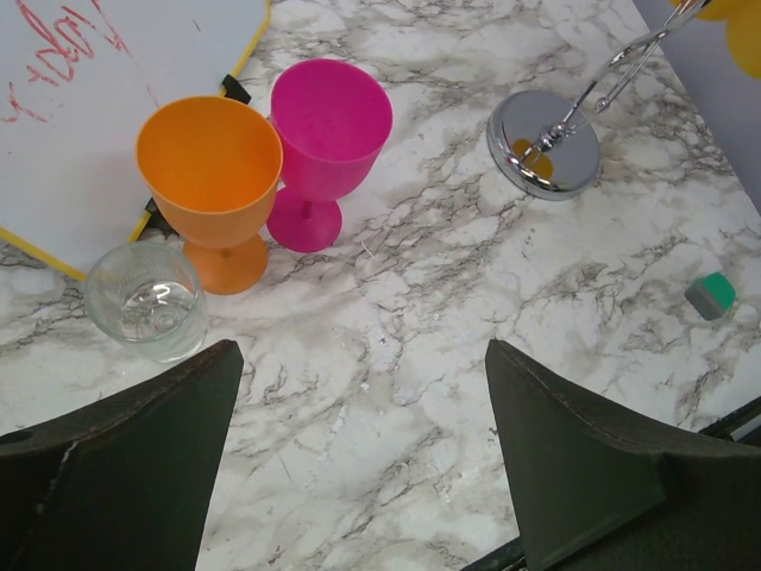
Operator: What's the range from the camera to the orange goblet?
Robot: About 32.5 cm.
Operator: Would a 10 cm slot accommodate the orange goblet widthwise?
Robot: Yes.
